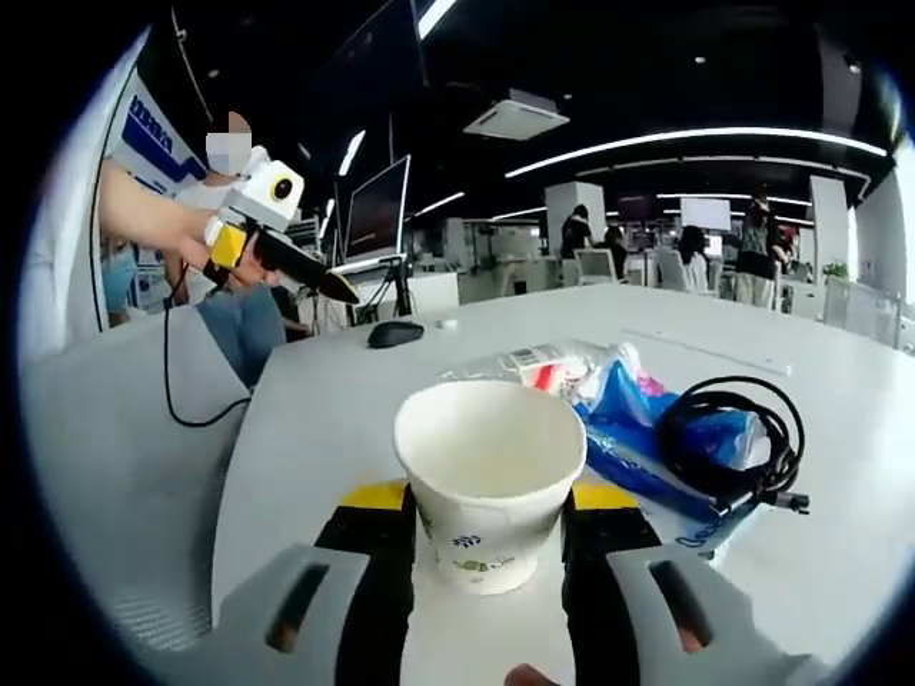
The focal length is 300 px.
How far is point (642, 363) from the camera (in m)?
0.332
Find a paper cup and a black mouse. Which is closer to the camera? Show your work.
Paper cup: pixel (491, 450), depth ≈ 11.9 cm
Black mouse: pixel (389, 335), depth ≈ 48.2 cm
Compare the depths: 11.9 < 48.2
Closer: paper cup
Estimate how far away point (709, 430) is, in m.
0.143
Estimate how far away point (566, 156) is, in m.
3.872
